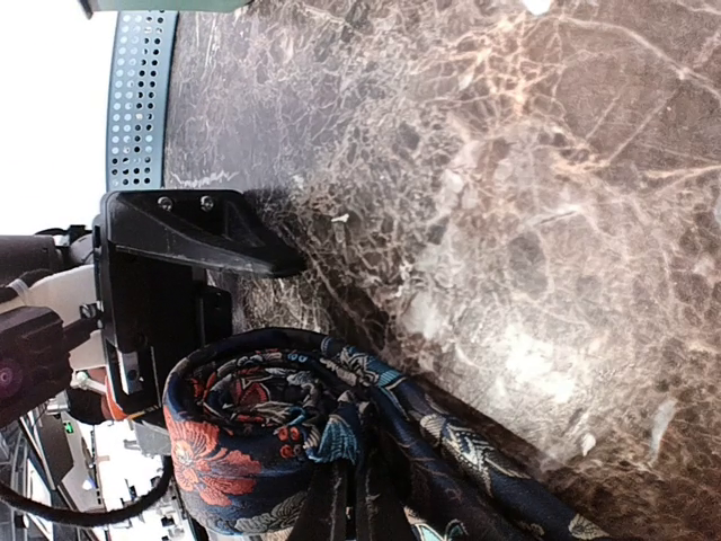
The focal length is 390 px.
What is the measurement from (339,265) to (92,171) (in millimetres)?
714

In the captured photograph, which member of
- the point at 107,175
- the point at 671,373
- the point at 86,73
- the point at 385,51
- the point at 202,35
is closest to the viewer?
the point at 671,373

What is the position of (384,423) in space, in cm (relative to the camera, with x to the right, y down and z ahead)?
(0.8, 3.5, 8.4)

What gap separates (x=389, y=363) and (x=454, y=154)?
5.2 centimetres

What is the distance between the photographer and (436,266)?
0.256 ft

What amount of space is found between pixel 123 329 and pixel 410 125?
0.141 meters

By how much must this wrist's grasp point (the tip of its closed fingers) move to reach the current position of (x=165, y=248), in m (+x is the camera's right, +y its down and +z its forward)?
(-0.065, -0.060, 0.031)

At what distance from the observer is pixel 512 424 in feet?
0.209

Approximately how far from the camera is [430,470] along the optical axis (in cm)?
6.8

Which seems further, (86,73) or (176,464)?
(86,73)

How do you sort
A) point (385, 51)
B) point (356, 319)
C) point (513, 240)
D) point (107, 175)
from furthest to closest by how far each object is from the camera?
point (107, 175) → point (356, 319) → point (385, 51) → point (513, 240)

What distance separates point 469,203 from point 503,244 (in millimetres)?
11

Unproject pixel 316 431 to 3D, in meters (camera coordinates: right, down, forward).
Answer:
(-0.008, 0.037, 0.084)

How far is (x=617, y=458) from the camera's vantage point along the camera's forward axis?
0.150 feet

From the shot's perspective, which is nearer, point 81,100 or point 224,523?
point 224,523

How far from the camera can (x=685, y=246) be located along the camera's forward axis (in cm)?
3.7

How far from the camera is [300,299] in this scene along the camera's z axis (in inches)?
5.29

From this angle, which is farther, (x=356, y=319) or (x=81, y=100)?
(x=81, y=100)

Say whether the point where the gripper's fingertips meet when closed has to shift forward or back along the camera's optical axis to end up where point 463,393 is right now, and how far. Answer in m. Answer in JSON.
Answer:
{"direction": "back", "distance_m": 0.020}

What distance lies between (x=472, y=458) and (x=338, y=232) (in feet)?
0.227

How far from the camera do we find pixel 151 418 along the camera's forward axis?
15.5cm

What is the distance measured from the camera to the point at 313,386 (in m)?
0.099

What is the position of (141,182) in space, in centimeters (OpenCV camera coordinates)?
(-29.1, -12.5, 47.6)

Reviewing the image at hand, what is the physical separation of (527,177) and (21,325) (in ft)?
0.528

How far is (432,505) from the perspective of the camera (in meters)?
0.066

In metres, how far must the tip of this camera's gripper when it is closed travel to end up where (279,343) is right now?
0.042

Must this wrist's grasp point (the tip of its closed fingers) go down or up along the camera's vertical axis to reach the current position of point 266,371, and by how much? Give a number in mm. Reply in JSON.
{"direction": "up", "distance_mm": 24}
